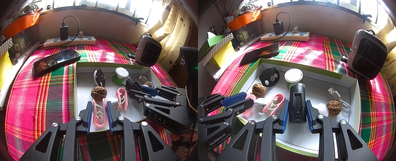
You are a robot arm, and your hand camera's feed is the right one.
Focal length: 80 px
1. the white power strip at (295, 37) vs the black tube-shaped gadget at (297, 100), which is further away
The white power strip.
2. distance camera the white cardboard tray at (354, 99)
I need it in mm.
116mm.
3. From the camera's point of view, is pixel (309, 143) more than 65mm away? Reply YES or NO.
YES.
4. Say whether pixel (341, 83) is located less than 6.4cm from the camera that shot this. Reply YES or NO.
NO.
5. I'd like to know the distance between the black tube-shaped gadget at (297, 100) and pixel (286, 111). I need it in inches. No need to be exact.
1in.
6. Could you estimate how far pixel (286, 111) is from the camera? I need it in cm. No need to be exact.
9cm.
